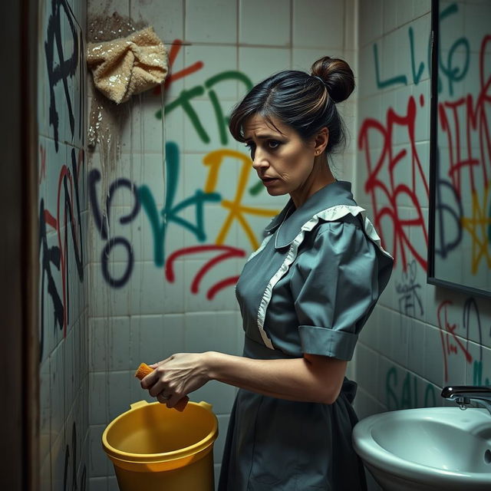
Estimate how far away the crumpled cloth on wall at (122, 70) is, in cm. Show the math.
Endpoints: (92, 77), (167, 55)
True size ≈ 25.2 cm
Size in pixels = √((167 − 92)² + (77 − 55)²) = 78 px
Focal length ≈ 560 px
Depth = focal length × true size ÷ size in pixels = 560 × 25.2 ÷ 78 = 180.9 cm
